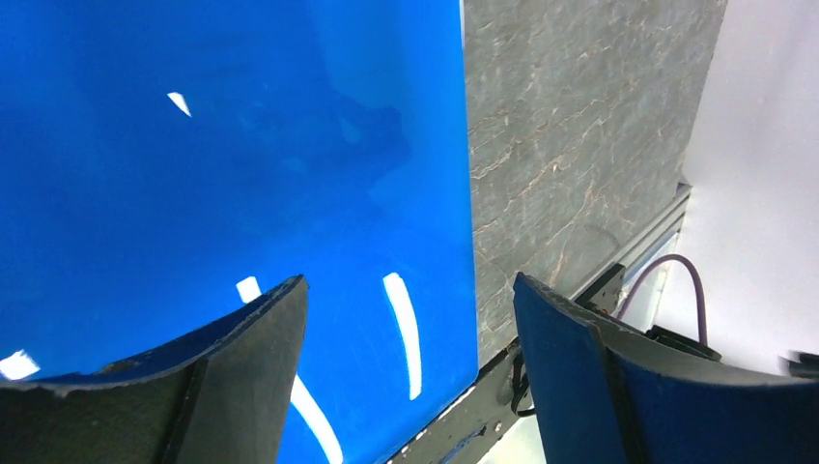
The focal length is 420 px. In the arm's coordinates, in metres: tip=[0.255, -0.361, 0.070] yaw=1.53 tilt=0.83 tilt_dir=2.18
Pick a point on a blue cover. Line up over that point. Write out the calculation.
Blue cover: pixel (234, 132)
Where the gripper would land: (329, 236)
Offset right in the image ≈ -0.034 m
Offset up in the image ≈ 0.051 m
Image right, in the arm's axes = (cos(yaw), sin(yaw)) = (cos(1.53), sin(1.53)) = (0.041, 0.999)
Image up, in the arm's axes = (-sin(yaw), cos(yaw)) = (-0.999, 0.041)
Move = offset right × image right + offset up × image up = -0.034 × (0.041, 0.999) + 0.051 × (-0.999, 0.041) = (-0.052, -0.032) m
Target = tip + move = (0.255, -0.361) + (-0.052, -0.032) = (0.203, -0.393) m
Length of the move = √((-0.052)² + (-0.032)²) = 0.061 m
Lined up before moving (within 0.02 m)? 0.061 ≥ 0.02, so no
